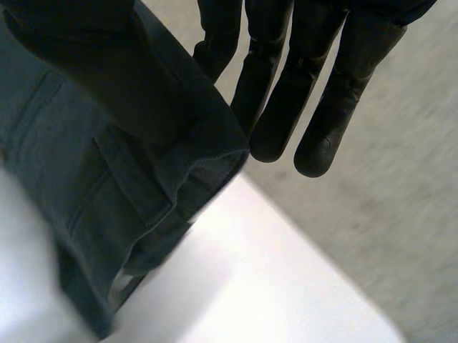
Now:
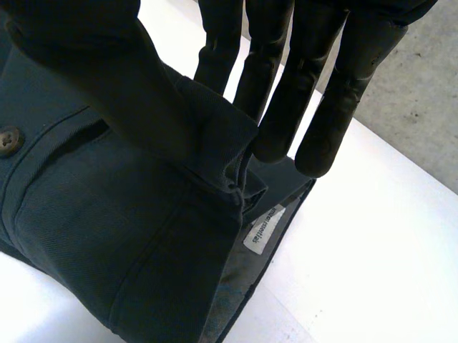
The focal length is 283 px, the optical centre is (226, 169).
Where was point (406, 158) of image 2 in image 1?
[276, 209]
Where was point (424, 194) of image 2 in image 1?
[282, 242]
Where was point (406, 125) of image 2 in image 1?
[277, 181]
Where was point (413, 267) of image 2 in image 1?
[259, 308]
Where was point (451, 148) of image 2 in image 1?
[307, 203]
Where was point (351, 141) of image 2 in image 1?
[228, 191]
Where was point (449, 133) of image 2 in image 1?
[306, 191]
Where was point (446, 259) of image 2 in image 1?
[288, 299]
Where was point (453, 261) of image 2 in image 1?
[294, 301]
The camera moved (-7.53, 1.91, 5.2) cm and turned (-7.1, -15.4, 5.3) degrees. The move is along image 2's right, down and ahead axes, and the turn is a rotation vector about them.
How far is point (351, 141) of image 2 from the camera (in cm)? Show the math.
Same point in image 1: (228, 191)
Lens distortion: small
Without the rotation = (228, 191) rotated by (7.1, 15.4, -5.3) degrees = (306, 152)
Parallax in x = 306 - 351 = -45 px
Pixels from centre = 306 - 226 = 80 px
Depth = (focal length · move right - pixels from centre · move ahead) / parallax = (283 · (-7.53) - 80 · 5.2) / (-45) = (-2130.99 - 416) / (-45) = -2546.99 / (-45) = 56.6 cm
